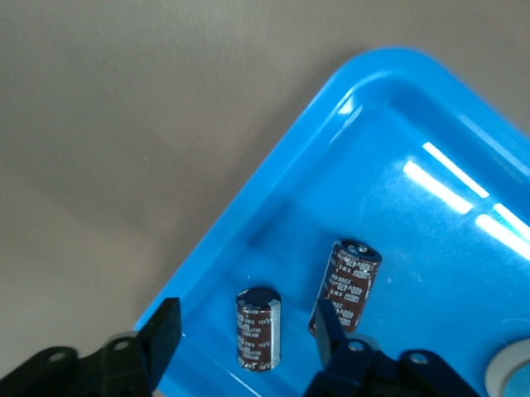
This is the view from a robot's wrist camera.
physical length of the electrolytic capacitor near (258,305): 5.3 cm.
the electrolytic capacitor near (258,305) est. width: 2.7 cm.
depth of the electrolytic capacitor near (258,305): 20.2 cm.
